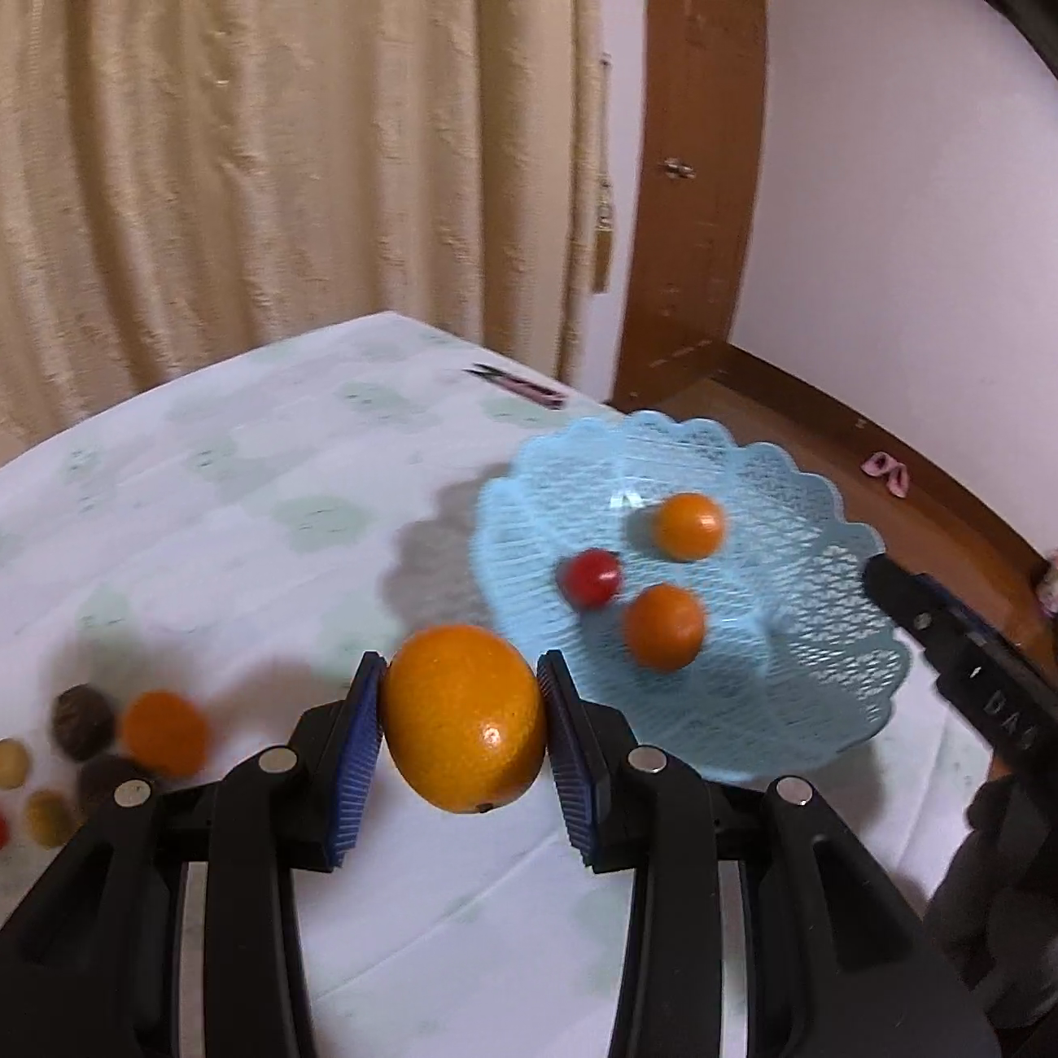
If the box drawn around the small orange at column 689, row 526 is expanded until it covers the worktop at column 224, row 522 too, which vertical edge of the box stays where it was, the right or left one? Right
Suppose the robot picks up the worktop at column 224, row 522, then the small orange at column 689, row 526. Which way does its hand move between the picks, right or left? Right
